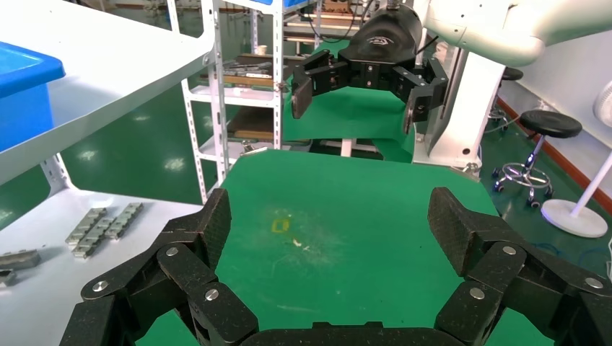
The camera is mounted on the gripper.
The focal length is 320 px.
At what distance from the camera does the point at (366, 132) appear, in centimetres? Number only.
142.2
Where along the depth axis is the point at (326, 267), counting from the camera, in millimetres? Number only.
508
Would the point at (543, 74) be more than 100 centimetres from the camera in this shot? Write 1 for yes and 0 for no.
1
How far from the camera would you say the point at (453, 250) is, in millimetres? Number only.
133
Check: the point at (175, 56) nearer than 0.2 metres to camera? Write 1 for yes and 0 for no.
0
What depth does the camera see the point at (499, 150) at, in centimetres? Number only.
276.2
